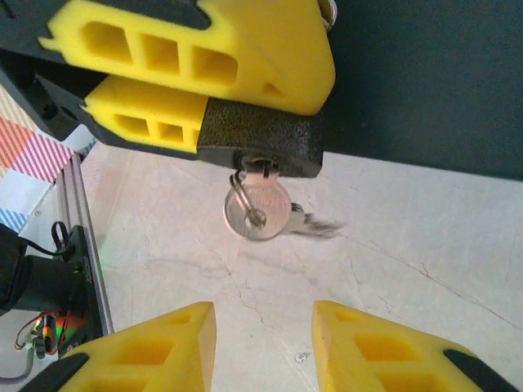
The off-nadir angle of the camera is 44 deg.
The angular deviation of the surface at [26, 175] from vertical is 1 deg.
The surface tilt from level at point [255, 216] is 46 deg.
